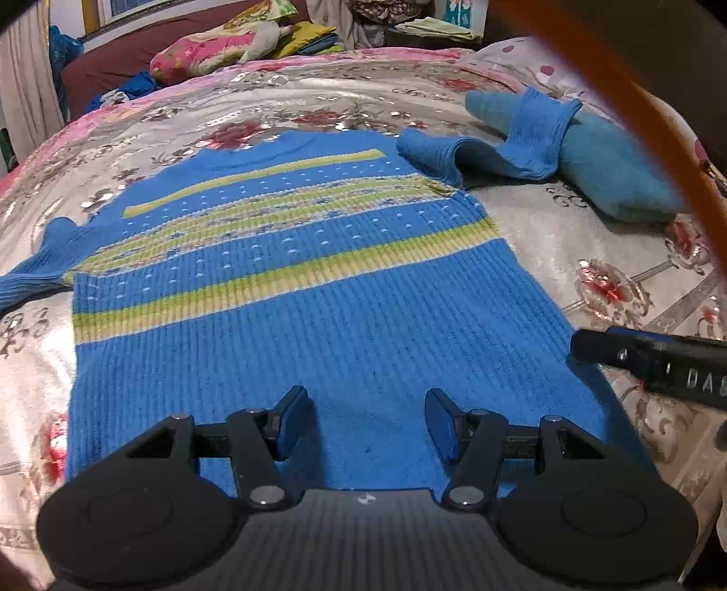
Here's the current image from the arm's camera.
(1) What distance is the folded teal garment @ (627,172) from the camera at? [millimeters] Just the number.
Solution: 267
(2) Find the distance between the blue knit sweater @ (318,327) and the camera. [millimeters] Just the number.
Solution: 192
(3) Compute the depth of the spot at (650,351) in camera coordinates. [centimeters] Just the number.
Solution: 11.7
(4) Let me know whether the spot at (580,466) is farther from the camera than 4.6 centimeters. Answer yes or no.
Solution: Yes
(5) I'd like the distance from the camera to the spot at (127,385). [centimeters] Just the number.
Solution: 16.3
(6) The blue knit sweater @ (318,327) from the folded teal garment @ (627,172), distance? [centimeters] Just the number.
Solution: 36.6
